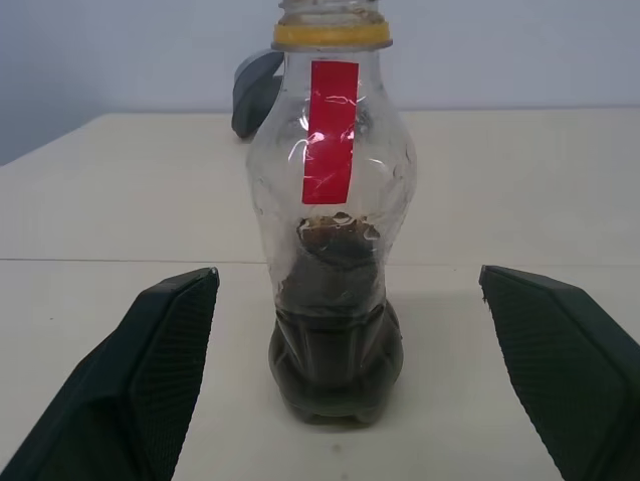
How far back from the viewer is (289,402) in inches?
6.63

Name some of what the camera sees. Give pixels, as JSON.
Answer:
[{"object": "squat clear plastic bottle", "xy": [335, 221]}]

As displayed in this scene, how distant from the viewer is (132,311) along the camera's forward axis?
2.82 inches

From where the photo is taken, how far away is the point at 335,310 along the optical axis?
5.59 inches

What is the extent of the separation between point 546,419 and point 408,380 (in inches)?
4.49

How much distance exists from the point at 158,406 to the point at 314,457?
117 millimetres

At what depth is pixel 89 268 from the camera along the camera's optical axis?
0.28m

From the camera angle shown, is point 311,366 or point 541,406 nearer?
point 541,406

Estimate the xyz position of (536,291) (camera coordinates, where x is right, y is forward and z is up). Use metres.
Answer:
(0.043, 0.078, -0.010)

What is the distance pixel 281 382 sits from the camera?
16.6 cm

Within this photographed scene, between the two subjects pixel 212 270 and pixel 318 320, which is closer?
pixel 212 270

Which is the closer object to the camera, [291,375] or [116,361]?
[116,361]

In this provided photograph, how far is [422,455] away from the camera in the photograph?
155 millimetres

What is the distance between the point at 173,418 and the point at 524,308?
72mm

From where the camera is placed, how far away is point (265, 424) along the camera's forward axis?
173mm

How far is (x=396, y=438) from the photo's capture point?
0.536ft

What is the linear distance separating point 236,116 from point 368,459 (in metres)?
0.40

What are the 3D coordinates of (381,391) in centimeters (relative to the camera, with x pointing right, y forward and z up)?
(2.5, 16.4, -6.3)
